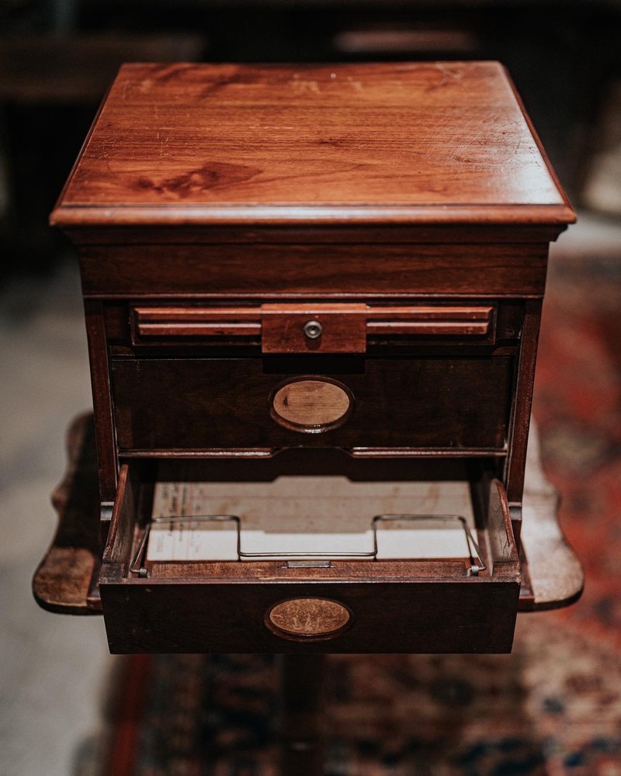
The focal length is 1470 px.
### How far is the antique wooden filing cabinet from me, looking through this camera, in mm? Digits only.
1193

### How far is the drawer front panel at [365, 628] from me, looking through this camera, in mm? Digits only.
1189

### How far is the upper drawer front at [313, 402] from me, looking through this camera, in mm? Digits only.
1215

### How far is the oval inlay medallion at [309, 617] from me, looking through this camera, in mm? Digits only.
1181

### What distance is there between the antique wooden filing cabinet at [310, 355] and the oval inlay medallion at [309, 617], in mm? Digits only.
211

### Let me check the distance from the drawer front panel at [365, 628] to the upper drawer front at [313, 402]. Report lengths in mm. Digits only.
189

